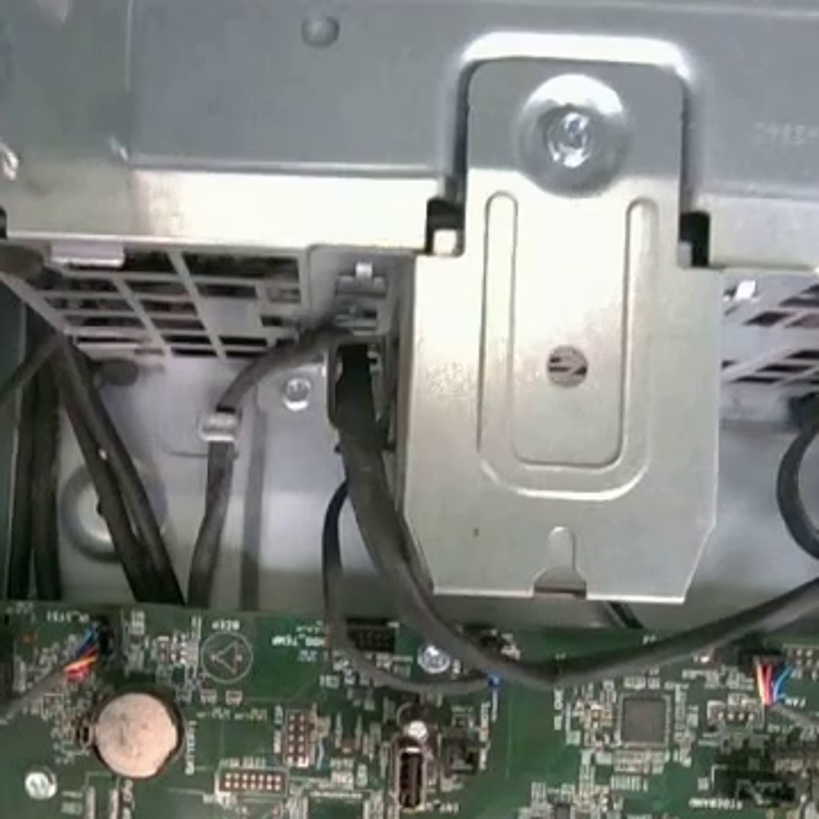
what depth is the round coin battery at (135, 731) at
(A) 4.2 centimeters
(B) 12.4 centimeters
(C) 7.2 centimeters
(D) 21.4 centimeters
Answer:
(D)
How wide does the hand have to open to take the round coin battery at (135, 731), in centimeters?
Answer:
2.1 centimeters.
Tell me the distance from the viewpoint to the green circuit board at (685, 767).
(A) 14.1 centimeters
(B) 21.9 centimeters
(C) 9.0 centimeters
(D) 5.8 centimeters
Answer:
(B)
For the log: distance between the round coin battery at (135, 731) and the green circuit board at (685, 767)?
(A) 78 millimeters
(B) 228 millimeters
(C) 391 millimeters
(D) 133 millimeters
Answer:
(D)
